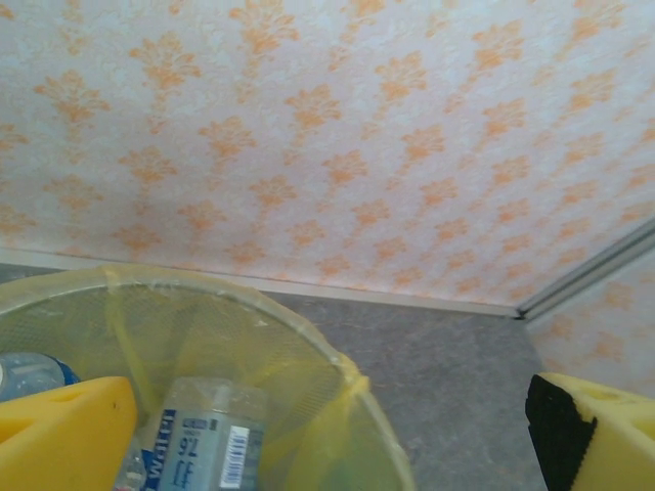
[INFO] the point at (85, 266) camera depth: 20.6 inches
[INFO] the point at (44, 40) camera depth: 12.8 inches
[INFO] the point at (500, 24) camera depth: 14.5 inches
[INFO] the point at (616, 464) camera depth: 2.6 inches
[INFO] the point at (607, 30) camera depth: 15.3 inches
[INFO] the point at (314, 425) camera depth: 10.3 inches
